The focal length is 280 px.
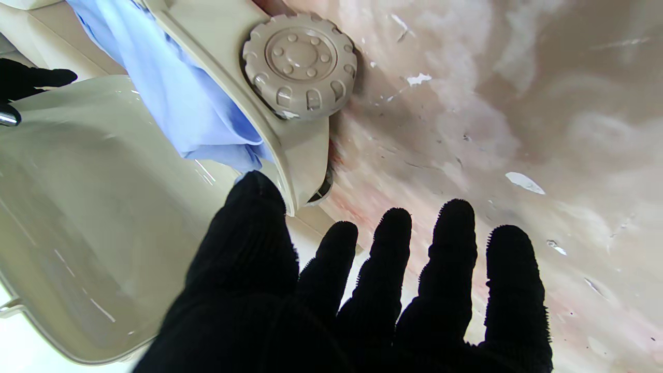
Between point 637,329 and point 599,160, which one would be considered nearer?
point 599,160

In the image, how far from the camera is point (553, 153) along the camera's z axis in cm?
11.3

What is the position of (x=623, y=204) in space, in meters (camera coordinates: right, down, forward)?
(0.111, 0.005, 0.107)

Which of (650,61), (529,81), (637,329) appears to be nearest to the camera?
(650,61)

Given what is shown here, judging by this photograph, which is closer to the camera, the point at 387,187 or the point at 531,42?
the point at 531,42

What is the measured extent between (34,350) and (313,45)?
0.592m

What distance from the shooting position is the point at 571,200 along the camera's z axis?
122 mm

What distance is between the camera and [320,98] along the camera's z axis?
0.137 m

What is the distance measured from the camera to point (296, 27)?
0.480ft

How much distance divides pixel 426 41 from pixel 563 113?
0.059m

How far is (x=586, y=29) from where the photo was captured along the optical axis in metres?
0.080

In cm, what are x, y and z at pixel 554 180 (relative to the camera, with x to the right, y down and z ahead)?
(9.4, -0.5, 12.1)

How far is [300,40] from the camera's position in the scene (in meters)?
0.145

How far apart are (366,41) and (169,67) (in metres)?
0.108

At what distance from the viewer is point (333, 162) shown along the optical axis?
0.287 metres

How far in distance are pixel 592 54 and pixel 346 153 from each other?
179 mm

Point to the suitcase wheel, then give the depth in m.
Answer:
[301, 56], 0.140 m

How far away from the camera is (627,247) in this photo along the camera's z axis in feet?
0.386
